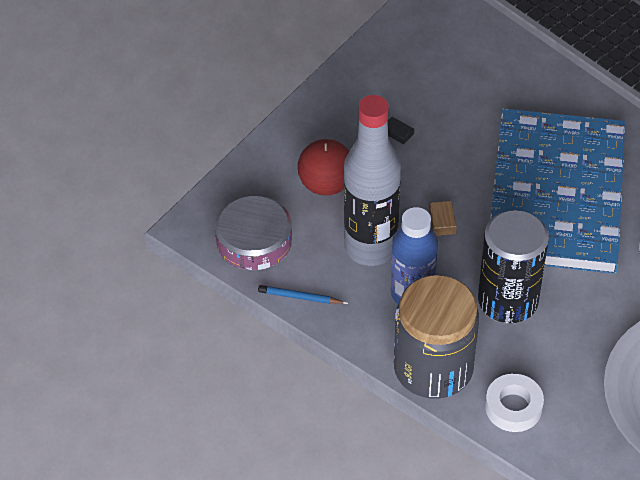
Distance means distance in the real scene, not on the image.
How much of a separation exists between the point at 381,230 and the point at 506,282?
0.502ft

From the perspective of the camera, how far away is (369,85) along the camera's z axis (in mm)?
2007

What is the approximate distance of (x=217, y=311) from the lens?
266.0 cm

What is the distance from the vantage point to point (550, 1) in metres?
2.07

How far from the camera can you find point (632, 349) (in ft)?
5.74

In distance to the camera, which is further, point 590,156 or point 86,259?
point 86,259

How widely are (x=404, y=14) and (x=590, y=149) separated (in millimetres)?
318

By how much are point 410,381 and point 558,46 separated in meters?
0.53

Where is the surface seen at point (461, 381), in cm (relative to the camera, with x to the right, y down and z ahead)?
(14.7, 14.7, 172.0)

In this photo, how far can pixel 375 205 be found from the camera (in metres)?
1.76

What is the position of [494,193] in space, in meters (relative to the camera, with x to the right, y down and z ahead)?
(0.198, -0.053, 1.877)

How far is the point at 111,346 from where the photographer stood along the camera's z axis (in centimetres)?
262.1

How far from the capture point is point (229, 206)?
1.85 m

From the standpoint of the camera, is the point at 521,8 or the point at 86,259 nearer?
the point at 521,8

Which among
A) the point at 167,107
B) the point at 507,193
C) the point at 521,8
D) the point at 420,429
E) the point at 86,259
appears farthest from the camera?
the point at 167,107

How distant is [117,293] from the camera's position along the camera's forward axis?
268.4cm

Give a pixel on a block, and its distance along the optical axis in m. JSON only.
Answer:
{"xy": [399, 130], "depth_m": 1.946}

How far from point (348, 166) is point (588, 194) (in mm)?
307
